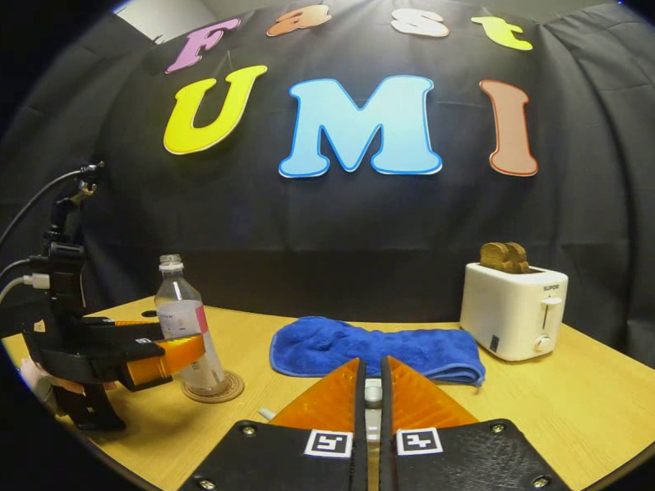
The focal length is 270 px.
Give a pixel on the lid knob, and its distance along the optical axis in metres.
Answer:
(374,393), 0.098 metres

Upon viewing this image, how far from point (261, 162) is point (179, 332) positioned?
1.637 feet

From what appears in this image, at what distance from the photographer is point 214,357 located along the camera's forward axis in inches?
10.96

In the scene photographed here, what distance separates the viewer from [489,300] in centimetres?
37.7

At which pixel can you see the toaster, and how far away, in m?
(514,310), 0.302 m

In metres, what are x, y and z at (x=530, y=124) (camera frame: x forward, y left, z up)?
(0.483, -0.535, 0.388)

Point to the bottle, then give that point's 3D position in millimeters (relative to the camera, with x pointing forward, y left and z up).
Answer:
(181, 313), at (244, 161, -80)

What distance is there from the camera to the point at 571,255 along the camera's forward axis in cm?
45.1

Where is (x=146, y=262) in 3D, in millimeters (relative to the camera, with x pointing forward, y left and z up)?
(689, 582, -57)

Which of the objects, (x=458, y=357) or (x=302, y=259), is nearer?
(x=458, y=357)

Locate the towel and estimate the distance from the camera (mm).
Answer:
(377,349), 381 mm

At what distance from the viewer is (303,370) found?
34.8cm

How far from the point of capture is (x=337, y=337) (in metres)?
0.428

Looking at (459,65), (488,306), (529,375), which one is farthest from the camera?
(459,65)

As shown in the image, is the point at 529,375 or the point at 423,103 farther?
the point at 423,103

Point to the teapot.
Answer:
(268, 414)

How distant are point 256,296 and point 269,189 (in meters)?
0.303

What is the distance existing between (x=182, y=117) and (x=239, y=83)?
0.215 m

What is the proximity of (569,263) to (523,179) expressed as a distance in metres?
0.281

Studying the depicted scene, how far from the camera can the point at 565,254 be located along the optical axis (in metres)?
0.463

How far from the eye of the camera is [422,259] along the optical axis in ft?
1.807

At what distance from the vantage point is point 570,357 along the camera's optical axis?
0.252m
